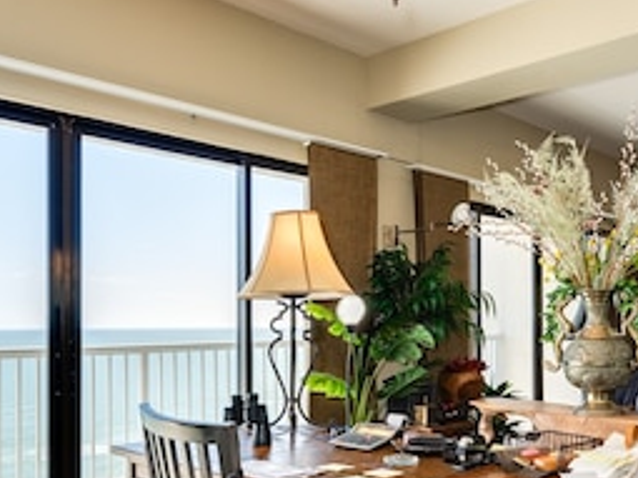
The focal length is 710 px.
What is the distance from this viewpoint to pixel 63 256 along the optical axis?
308cm

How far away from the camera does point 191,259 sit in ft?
13.2

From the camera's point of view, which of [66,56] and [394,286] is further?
[394,286]

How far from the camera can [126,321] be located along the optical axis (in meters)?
3.86

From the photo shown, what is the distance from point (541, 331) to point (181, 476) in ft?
14.5

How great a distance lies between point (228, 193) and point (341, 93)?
33.5 inches

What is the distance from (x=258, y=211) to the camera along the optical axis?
3.98 m

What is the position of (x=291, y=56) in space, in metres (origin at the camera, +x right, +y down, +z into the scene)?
(-0.13, -0.93, 3.84)

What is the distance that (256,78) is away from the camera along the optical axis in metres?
3.66

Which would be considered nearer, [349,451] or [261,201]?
[349,451]

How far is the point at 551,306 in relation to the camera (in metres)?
4.93

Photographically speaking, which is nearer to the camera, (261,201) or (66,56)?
(66,56)

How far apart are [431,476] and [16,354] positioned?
107 inches

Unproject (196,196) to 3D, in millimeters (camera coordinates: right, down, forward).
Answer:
(-672, -220, 4046)

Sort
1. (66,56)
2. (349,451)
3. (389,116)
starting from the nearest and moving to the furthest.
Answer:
(349,451), (66,56), (389,116)

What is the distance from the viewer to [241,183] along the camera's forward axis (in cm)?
380

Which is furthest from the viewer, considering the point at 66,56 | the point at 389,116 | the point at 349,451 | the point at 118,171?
the point at 389,116

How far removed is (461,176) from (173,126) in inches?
85.2

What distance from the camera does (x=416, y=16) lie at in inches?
146

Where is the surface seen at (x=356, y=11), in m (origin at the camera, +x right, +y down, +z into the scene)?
(0.20, -1.12, 3.68)

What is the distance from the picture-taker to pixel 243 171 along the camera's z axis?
381 centimetres

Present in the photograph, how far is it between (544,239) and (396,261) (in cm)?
181

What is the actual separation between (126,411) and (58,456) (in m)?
1.20
